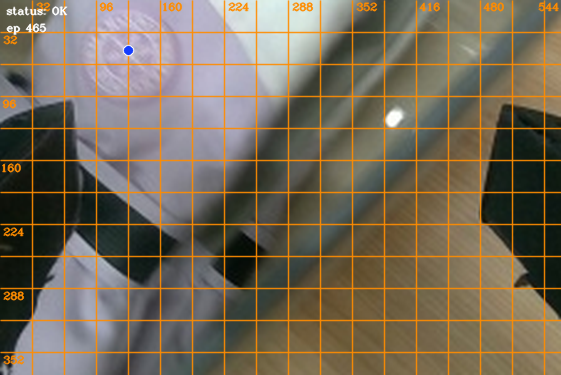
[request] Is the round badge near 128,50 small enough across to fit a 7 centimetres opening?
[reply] yes
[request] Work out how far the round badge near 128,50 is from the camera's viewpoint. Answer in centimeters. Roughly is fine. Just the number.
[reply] 17
